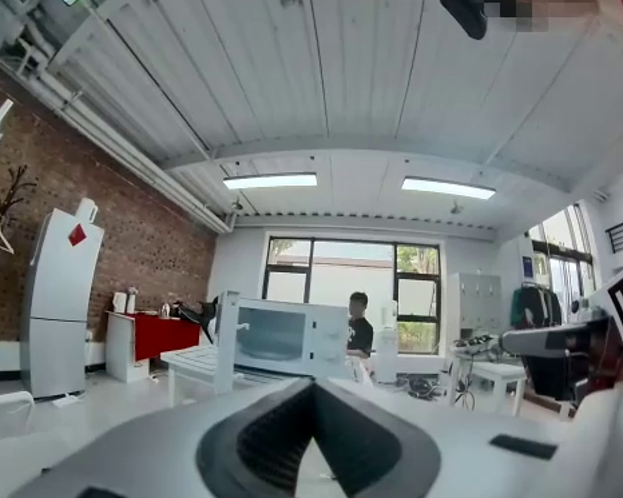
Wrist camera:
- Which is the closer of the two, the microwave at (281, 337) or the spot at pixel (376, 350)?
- The microwave at (281, 337)
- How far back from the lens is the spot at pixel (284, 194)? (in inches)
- 128.6 in
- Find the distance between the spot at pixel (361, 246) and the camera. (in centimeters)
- 393.7 cm
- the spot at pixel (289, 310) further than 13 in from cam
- Yes
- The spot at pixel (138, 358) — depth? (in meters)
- 1.540 m
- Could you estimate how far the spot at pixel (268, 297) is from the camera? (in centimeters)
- 381.2 cm
